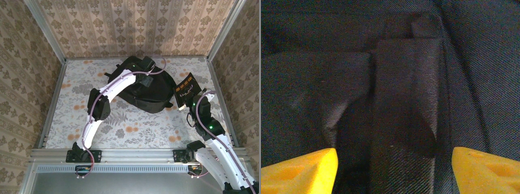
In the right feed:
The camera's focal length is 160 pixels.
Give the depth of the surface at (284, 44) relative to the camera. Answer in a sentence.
The z-distance from the camera to the surface at (284, 44) is 0.125 m.
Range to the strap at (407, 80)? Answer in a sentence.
The range from the camera to the strap at (407, 80) is 0.099 m.
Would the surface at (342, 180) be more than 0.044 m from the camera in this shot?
yes
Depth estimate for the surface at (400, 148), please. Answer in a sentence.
Measured from the camera, the surface at (400, 148) is 0.092 m away.
